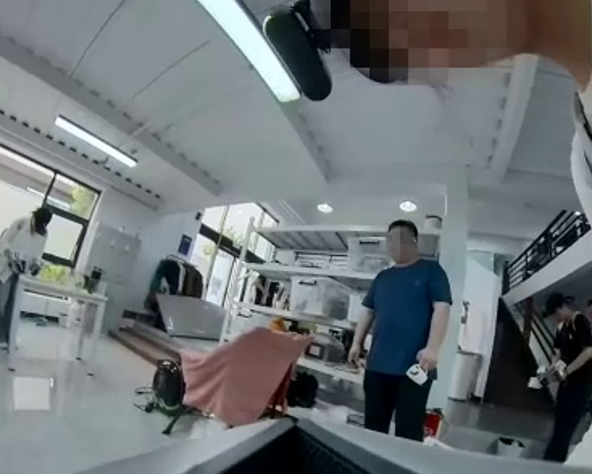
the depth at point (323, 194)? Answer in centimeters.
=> 319.3
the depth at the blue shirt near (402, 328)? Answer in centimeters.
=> 128.8
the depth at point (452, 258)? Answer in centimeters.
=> 205.1
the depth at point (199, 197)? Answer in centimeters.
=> 435.3
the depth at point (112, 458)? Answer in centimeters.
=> 71.6
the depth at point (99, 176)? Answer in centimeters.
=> 379.7
